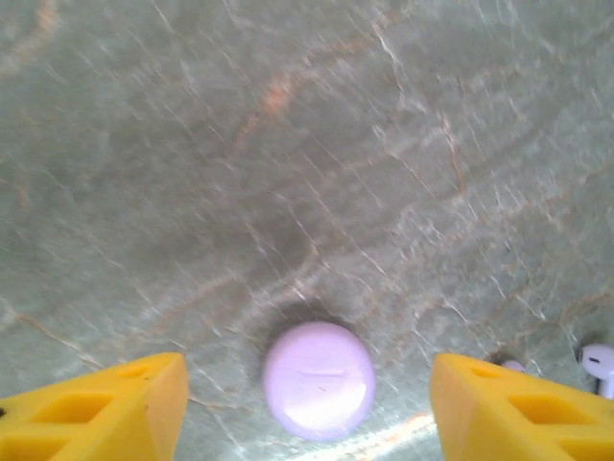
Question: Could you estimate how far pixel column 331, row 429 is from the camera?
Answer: 6.1 inches

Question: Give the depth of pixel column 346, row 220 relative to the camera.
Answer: 7.1 inches

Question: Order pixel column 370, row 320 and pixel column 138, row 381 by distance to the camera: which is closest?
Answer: pixel column 138, row 381

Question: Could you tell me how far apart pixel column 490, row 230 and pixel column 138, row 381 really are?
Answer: 6.8 inches

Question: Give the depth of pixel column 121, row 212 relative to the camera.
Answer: 6.8 inches

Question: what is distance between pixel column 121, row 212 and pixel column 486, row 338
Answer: 7.3 inches

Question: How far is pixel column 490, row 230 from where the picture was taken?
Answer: 7.3 inches

